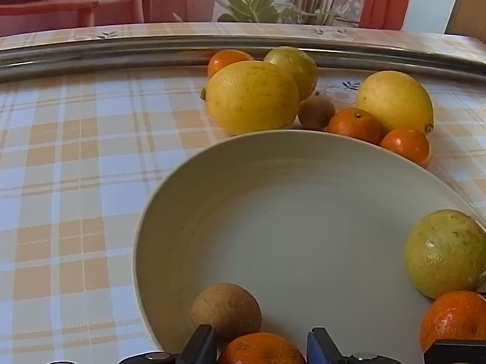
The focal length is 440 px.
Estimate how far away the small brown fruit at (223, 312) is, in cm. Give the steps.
True size ~ 2.7 cm
Opposite edges: (192, 323), (257, 301)
Size in pixels = sqrt((257 - 192)**2 + (323 - 301)**2) = 69 px
Distance from the camera = focal length * true size / size in pixels = 440 * 2.7 / 69 = 17.2 cm
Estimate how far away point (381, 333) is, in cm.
20.4
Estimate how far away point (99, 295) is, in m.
0.199
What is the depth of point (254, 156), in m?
0.254
